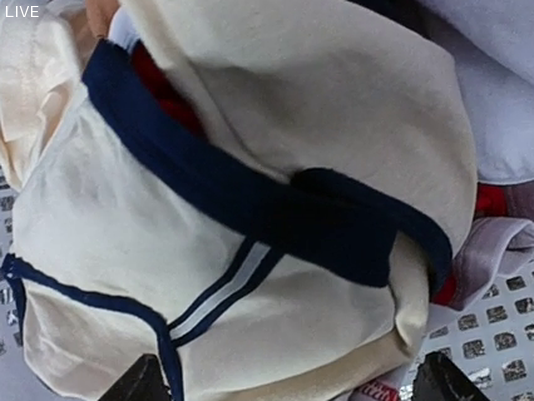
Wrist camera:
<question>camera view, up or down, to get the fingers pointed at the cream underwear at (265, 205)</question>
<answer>Up.</answer>
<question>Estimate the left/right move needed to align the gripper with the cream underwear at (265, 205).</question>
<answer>0.6 cm left.</answer>
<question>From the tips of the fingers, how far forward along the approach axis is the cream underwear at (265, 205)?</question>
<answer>1.7 cm.</answer>
